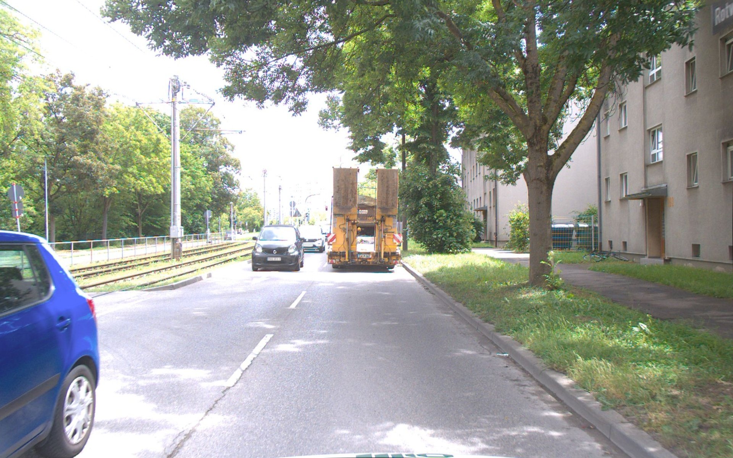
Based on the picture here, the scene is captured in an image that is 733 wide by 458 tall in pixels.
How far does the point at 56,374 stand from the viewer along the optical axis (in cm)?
371

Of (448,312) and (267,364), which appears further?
(448,312)

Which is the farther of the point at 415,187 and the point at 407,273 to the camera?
the point at 415,187

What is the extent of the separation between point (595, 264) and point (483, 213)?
25135 mm

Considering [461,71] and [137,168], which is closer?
[461,71]

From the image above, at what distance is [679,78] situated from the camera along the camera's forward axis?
1986 cm

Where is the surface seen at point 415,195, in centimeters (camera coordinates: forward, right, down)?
(2987, 210, -135)

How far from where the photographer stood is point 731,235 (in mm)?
16781

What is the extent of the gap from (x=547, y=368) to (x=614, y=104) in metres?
6.77

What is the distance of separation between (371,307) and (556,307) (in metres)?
3.67

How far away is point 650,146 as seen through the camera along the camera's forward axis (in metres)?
22.9

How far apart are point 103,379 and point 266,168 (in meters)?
68.0

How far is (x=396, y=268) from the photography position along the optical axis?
2283cm

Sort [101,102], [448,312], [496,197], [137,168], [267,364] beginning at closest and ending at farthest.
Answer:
[267,364] → [448,312] → [496,197] → [101,102] → [137,168]

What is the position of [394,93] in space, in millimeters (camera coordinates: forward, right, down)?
(17096, 597, -3491)

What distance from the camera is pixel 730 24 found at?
4.06 metres

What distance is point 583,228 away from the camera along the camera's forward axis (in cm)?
3125

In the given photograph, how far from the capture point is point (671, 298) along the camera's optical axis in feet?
39.1

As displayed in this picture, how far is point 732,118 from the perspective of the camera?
654 inches

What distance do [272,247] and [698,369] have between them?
17.1m

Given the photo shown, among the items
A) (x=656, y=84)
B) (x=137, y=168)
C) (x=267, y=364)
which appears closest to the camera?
(x=267, y=364)

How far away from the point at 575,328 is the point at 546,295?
3.57 meters

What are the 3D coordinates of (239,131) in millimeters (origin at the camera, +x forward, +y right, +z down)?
(29056, -6293, -4199)
